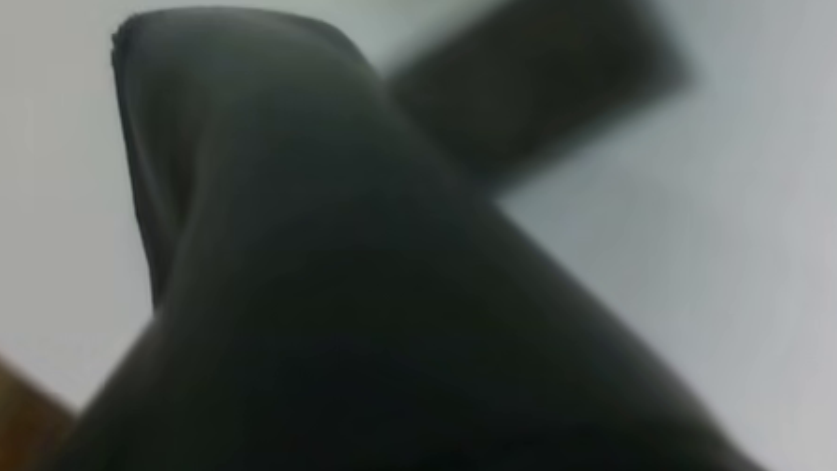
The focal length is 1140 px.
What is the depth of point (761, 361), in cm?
34.3
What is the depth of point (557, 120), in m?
0.38
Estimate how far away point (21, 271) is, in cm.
49.1
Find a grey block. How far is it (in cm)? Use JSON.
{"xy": [548, 66], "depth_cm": 37.8}
